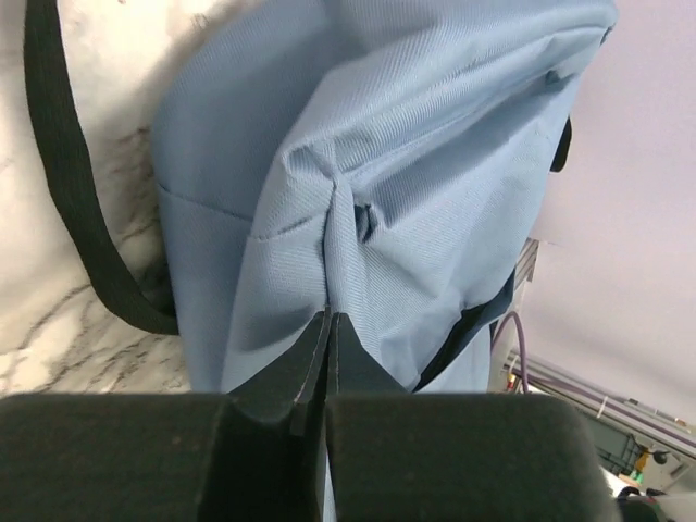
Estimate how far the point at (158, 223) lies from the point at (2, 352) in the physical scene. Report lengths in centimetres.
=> 6.7
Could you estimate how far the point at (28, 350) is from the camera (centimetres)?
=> 14.7
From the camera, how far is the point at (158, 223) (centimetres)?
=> 16.8
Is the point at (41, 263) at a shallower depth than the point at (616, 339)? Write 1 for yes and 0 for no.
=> 1
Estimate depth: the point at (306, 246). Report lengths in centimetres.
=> 13.5
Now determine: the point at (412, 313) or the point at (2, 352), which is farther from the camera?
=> point at (412, 313)
